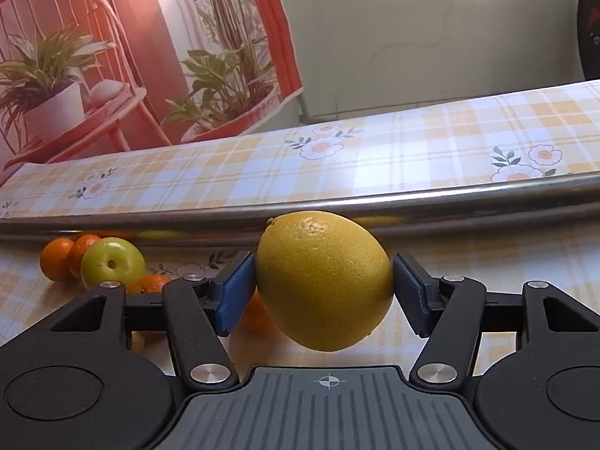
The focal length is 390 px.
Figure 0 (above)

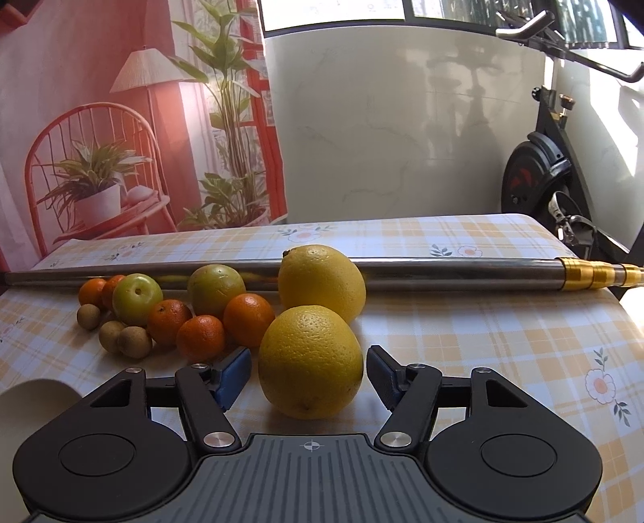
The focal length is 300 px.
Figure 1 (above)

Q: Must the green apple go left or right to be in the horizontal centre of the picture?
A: right
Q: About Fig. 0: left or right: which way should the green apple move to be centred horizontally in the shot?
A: right
